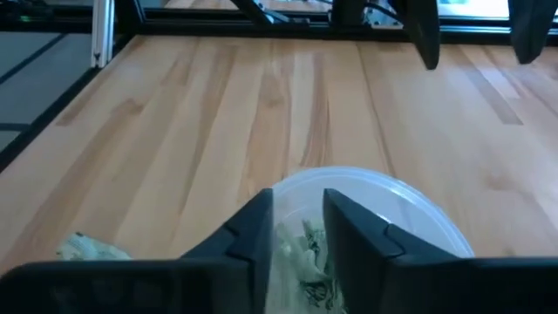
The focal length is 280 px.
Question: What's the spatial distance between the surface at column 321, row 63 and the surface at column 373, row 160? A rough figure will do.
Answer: Around 199 millimetres.

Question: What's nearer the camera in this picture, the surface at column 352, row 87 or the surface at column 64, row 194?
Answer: The surface at column 64, row 194.

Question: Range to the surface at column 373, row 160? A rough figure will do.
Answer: Around 280 millimetres.

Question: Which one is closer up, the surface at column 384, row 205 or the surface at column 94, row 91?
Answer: The surface at column 384, row 205.

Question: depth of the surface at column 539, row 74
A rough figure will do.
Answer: Around 392 millimetres.

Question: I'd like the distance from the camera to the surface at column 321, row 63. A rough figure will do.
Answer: Around 417 millimetres.

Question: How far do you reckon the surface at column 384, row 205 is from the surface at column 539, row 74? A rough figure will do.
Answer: Around 414 millimetres.

